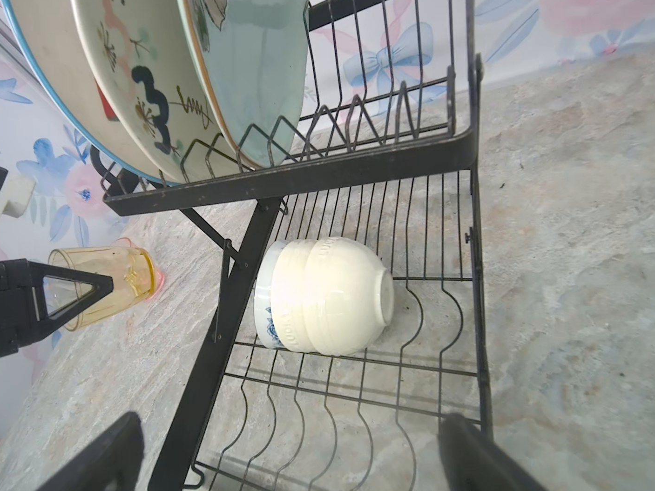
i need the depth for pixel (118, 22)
Approximately 154 mm.

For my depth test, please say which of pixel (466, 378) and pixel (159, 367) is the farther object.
Pixel (159, 367).

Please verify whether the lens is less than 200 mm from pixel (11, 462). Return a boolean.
False

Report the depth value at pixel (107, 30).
Approximately 146 mm.

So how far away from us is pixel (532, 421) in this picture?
Approximately 278 mm.

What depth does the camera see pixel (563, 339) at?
Approximately 303 mm.

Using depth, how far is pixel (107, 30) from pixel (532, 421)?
Approximately 388 mm.

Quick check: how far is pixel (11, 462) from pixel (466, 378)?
Approximately 685 mm.

